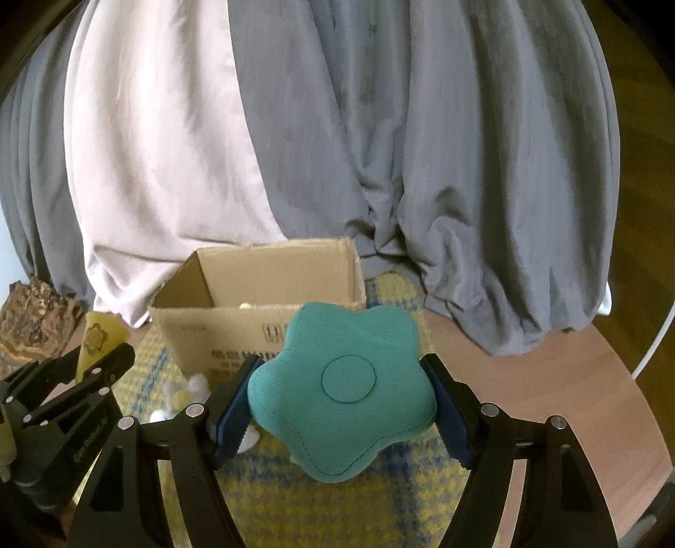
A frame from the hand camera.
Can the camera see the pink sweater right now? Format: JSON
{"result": false}
Let me know the depth of the point at (472,256). Use cm. Format: JSON
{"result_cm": 43.3}
Is the camera closer to the teal flower cushion than to the point at (173,116)? Format: JSON
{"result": true}
Under 30 centimetres from the camera, the point at (214,347)? Format: JSON
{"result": true}
